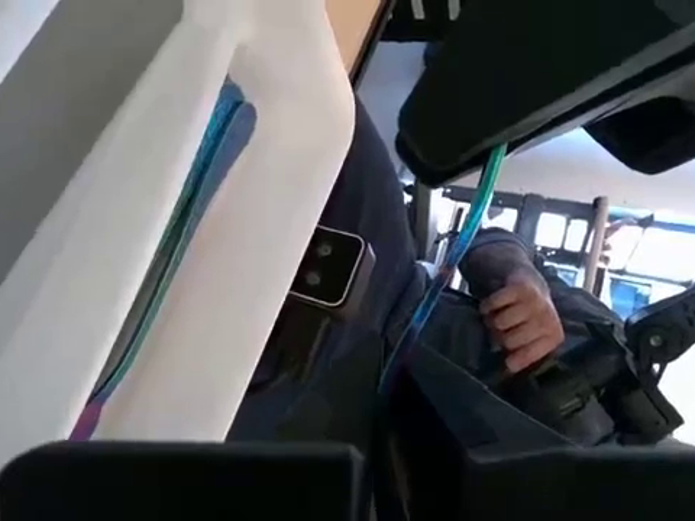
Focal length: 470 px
Camera-to-point at (692, 194) range? Answer: Approximately 2.017 meters
Which of the point at (634, 146) and the point at (449, 162) is at the front, depth-wise? Answer: The point at (449, 162)
Give me the range from the camera to the point at (420, 117). Answer: Approximately 0.086 meters
Which of the point at (120, 135) and the point at (18, 94) is at the front, depth-wise? Answer: The point at (18, 94)
Can you measure the point at (20, 78) to the point at (18, 94)? Answer: Approximately 0.005 meters
